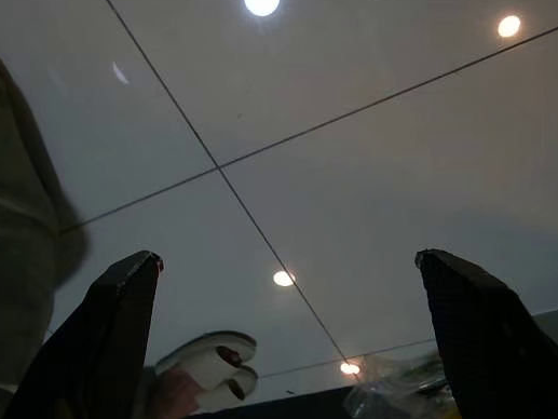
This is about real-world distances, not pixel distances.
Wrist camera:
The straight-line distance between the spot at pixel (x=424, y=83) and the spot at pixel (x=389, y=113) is 6.1 cm.
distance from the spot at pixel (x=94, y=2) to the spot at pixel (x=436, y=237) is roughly 64.4 cm
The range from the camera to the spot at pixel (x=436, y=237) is 77.5 cm.
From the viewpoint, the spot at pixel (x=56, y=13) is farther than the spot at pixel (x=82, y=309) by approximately 44.5 cm.
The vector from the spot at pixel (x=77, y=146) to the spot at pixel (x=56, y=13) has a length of 19.6 cm.
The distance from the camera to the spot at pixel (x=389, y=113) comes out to 62.2 cm.
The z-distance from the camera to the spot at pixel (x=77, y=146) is 64.9 cm.
